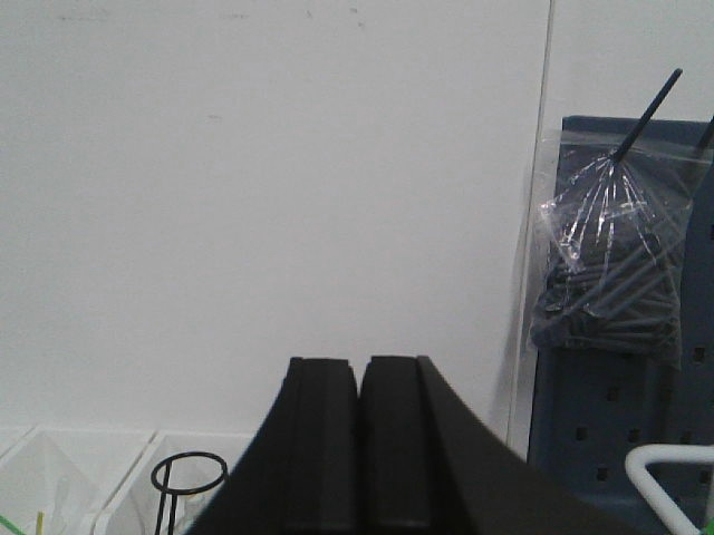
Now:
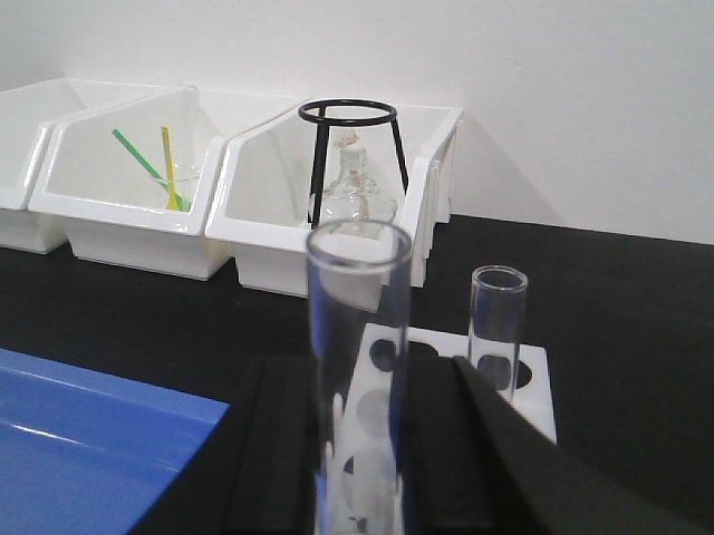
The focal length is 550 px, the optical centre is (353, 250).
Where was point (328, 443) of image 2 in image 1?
out of view
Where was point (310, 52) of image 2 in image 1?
[156, 399]
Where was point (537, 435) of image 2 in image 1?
on the gripper
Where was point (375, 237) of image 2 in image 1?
out of view
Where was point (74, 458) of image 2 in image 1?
out of view
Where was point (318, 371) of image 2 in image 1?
moved
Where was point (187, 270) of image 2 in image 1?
out of view
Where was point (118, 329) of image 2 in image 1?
out of view
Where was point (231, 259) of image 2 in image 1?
out of view
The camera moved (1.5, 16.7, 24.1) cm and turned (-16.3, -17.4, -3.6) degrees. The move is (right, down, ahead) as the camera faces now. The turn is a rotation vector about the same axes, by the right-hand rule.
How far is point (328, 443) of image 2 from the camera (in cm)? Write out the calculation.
Same point in image 1: out of view, so can't triangulate
Depth ≈ 9.7 cm
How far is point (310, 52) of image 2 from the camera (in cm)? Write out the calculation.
Same point in image 1: (156, 399)
Lens distortion: small
With the camera's turn undone = (156, 399) rotated by (16.3, 17.4, 3.6) degrees = (332, 228)
Shift in y = 228 - 52 = 176 px
Pixels from centre = 228 - 250 = -22 px
Depth = (focal length × move down - pixels from centre × move ahead) / shift = (550 × 16.7 - (-22) × 24.1) / 176 = (9185 - (-530.2)) / 176 = 9715.2 / 176 = 55.2 cm
